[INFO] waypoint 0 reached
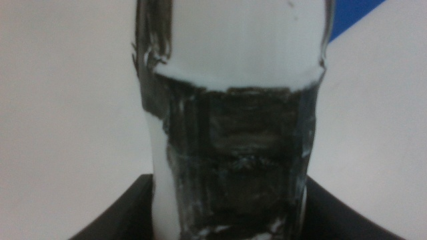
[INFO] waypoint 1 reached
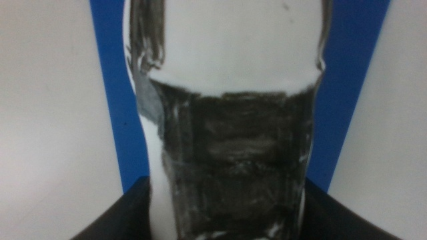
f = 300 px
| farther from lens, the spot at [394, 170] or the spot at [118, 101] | The spot at [394, 170] |
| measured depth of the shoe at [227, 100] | 0.067 meters |
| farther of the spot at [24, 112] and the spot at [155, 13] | The spot at [24, 112] |
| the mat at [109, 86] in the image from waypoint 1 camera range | 0.129 meters |
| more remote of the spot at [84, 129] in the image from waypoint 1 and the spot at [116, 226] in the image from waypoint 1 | The spot at [84, 129] in the image from waypoint 1 |
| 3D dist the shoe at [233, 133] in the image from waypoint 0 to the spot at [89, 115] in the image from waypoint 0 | 0.150 meters |
